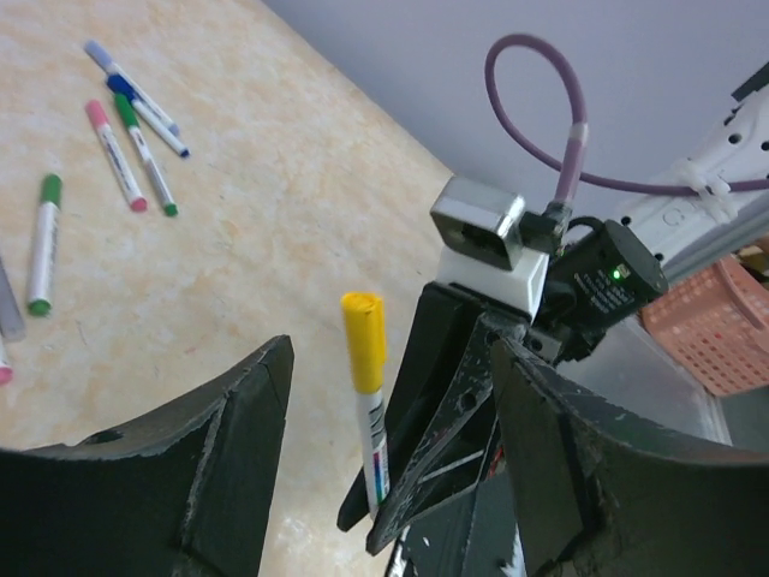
Query: Looking at this frame, should the TCP go left to align with the thin white pen barrel at [46, 235]? Reply YES or NO.
Result: YES.
Query: Along the gripper's pointing direction, would the thin white pen barrel at [46, 235] lie beyond a 80 millimeters advance? Reply YES or NO.
Result: YES.
